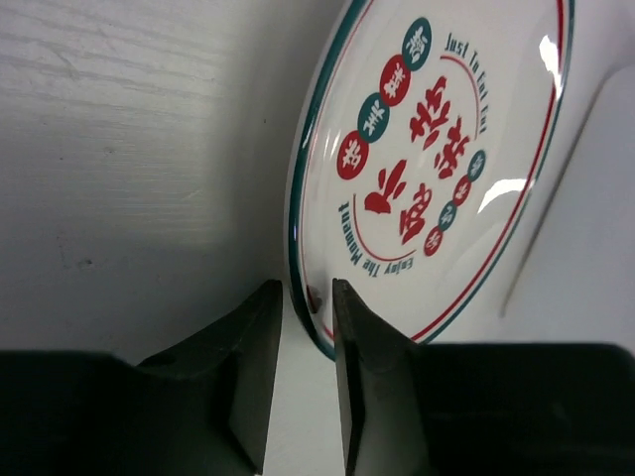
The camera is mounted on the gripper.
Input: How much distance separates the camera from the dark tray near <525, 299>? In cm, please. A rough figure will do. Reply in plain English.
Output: I'd need a view that shows the dark tray, and this one doesn't.
Input: Judging from the image, how far is the surface at <429, 17> from the surface at <214, 146>? In cm, please. A rough figure will do. Reply in plain English.
Output: The straight-line distance between the surface at <429, 17> and the surface at <214, 146> is 10 cm.
Input: How far away does the red-patterned plate near <437, 149> sit from the point where this was shot? In cm, please. A rough figure will do. Reply in plain English.
Output: From the lens, the red-patterned plate near <437, 149> is about 19 cm away.
Input: Quick one: depth of the surface at <419, 327>? In cm, please. A rough figure will do. Reply in plain English.
Output: The surface at <419, 327> is at a depth of 25 cm.
